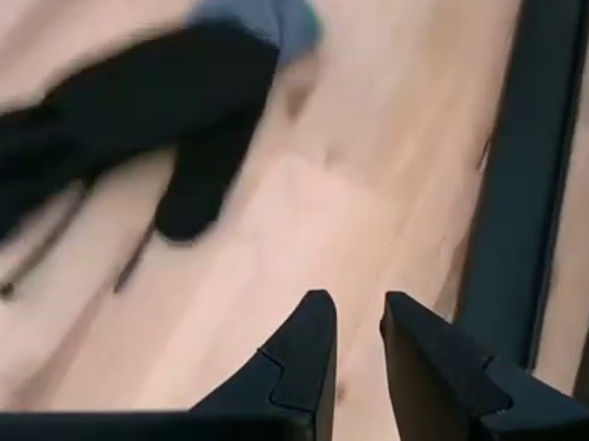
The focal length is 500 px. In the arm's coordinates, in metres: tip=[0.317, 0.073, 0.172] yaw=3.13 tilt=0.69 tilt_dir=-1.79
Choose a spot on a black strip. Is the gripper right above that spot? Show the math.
Black strip: at (515, 222)
Going straight down, the gripper lands at: (286, 366)
Error right in the picture: about 0.139 m
Error up in the picture: about 0.088 m
Picture right, in the arm's axes = (cos(yaw), sin(yaw)) = (cos(3.13), sin(3.13)) = (-1.000, 0.012)
Picture up, in the arm's axes = (-sin(yaw), cos(yaw)) = (-0.012, -1.000)
Move = error right * picture right + error up * picture up = 0.139 * (-1.000, 0.012) + 0.088 * (-0.012, -1.000) = (-0.140, -0.086) m
Goal = tip + move = (0.317, 0.073) + (-0.140, -0.086) = (0.177, -0.013) m
Length of the move = sqrt((-0.140)^2 + (-0.086)^2) = 0.164 m
Lined up (within 0.02 m)? 0.164 >= 0.02, so no
